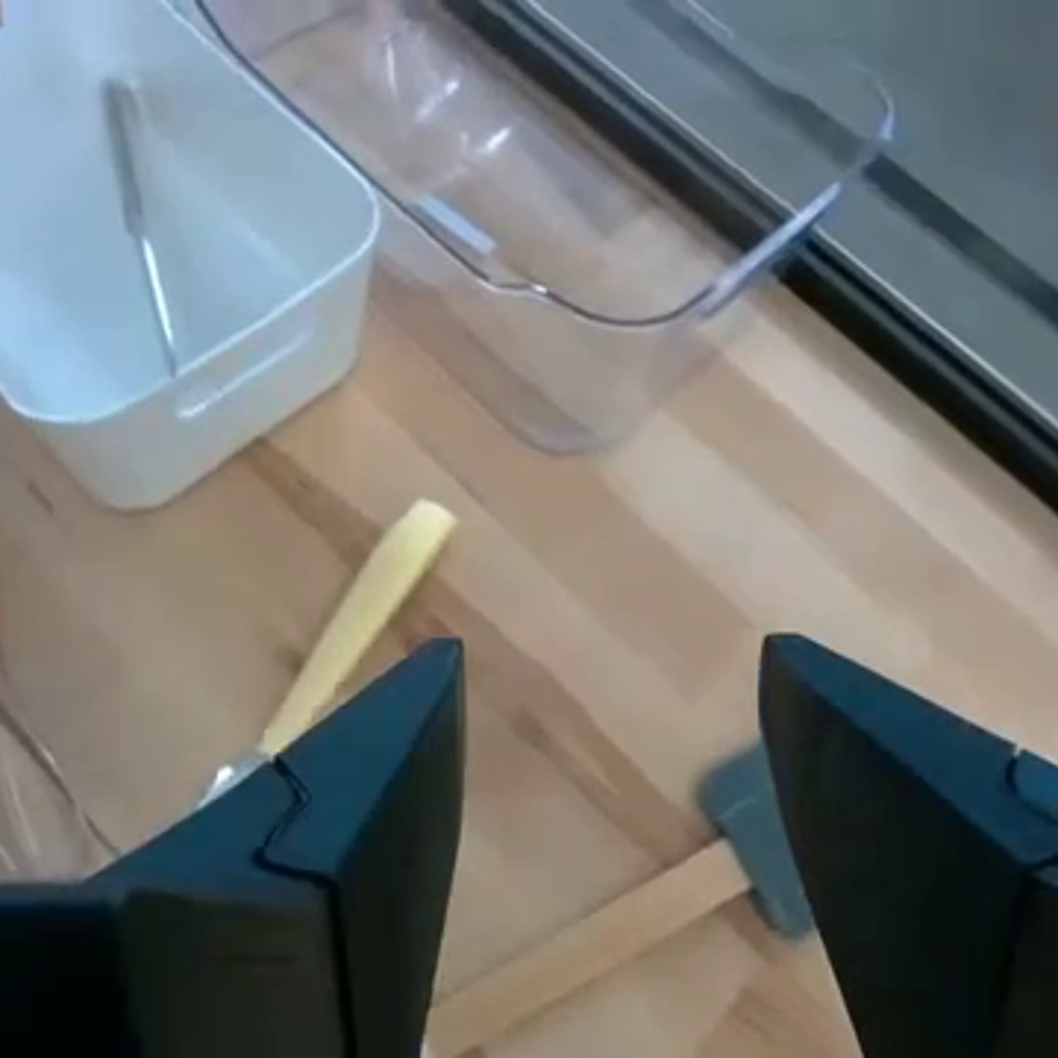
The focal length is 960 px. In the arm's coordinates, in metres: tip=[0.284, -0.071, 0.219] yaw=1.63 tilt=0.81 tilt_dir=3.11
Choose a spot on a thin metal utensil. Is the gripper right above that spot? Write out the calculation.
Thin metal utensil: at (119, 98)
Spot straight below the gripper: (514, 881)
Gap right in the picture: about -0.180 m
Gap up in the picture: about 0.317 m
Picture right, in the arm's axes = (cos(yaw), sin(yaw)) = (cos(1.63), sin(1.63)) = (-0.059, 0.998)
Picture up, in the arm's axes = (-sin(yaw), cos(yaw)) = (-0.998, -0.059)
Move = gap right * picture right + gap up * picture up = -0.180 * (-0.059, 0.998) + 0.317 * (-0.998, -0.059) = (-0.306, -0.198) m
New position = tip + move = (0.284, -0.071) + (-0.306, -0.198) = (-0.022, -0.269) m
Length of the move = sqrt((-0.306)^2 + (-0.198)^2) = 0.364 m
Lined up (within 0.02 m)? 0.364 >= 0.02, so no
